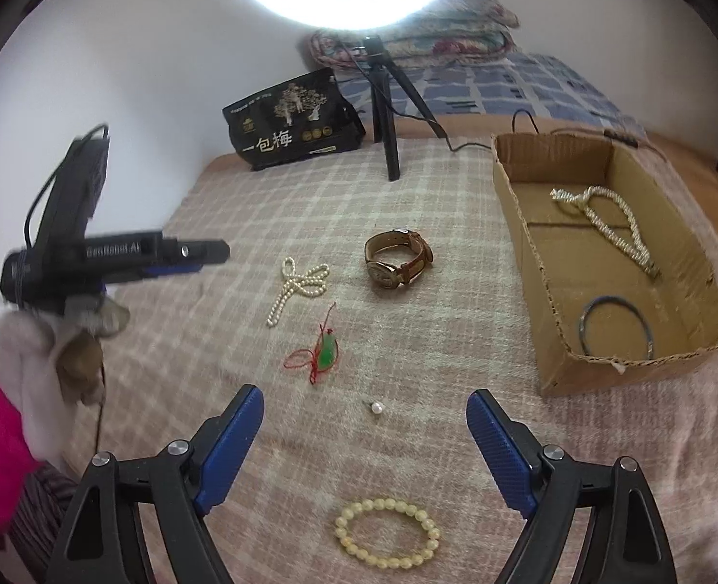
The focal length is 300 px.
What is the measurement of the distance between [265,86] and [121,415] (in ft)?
3.08

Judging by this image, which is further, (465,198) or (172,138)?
(172,138)

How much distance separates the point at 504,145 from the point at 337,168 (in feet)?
0.82

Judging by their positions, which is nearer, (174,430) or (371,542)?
(371,542)

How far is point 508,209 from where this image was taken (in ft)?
0.78

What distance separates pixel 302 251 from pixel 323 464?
0.23 meters

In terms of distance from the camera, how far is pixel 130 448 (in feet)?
0.77

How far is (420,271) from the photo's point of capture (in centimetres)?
26.0

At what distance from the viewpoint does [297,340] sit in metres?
0.26

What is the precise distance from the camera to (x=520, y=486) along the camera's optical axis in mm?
59

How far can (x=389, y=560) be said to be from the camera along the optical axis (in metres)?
0.13

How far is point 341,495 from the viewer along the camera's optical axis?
0.17 meters

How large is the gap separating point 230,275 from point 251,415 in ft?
0.93

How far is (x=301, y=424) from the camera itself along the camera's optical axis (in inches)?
8.17

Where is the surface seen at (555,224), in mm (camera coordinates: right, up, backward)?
(194, 70, -243)

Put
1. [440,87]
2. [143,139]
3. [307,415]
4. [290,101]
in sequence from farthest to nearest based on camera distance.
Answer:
[440,87], [143,139], [290,101], [307,415]

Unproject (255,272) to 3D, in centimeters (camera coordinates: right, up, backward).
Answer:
(-12.0, 2.4, -33.4)

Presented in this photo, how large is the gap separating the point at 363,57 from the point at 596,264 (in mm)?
363

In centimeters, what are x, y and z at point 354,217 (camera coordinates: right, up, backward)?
(-0.5, 8.6, -33.8)

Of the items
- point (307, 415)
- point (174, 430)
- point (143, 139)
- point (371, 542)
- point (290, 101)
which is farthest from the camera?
point (143, 139)

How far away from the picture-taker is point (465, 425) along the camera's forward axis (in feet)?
0.57

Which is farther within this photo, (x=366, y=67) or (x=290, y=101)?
(x=290, y=101)

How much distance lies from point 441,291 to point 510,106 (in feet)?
1.74
